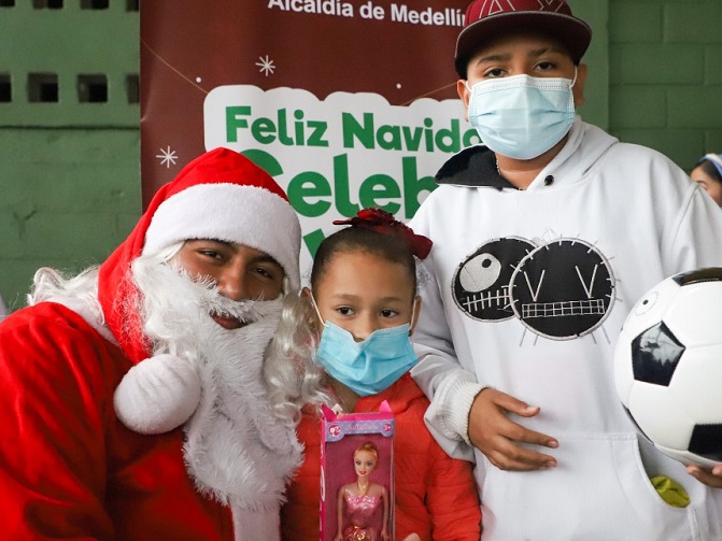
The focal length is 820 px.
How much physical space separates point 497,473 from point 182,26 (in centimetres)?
160

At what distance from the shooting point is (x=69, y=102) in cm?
393

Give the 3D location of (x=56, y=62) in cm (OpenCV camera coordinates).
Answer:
(-142, -97, 395)

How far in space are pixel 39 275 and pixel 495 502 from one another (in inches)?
38.2

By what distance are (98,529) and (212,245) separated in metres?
0.51

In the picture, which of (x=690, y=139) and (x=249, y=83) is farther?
(x=690, y=139)

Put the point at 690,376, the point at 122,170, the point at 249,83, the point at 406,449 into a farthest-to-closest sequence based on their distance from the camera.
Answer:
the point at 122,170, the point at 249,83, the point at 406,449, the point at 690,376

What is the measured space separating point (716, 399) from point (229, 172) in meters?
0.95

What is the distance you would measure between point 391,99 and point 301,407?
4.35ft

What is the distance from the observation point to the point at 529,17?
1.63m

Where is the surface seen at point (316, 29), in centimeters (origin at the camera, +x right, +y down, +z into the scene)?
(-13, -73, 253)

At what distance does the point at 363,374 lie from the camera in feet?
5.05

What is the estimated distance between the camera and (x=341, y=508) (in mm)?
1318

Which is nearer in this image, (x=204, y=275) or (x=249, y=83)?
(x=204, y=275)

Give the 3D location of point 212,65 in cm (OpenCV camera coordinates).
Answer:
(-43, -60, 244)

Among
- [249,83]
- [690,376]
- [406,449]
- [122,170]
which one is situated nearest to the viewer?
[690,376]

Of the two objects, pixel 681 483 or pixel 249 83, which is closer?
pixel 681 483

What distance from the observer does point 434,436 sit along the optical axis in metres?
1.56

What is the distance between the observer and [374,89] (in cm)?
258

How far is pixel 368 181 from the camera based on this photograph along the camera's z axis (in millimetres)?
2549

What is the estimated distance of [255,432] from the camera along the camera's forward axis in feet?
4.73

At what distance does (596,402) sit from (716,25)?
3.33 metres

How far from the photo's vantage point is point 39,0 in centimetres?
401
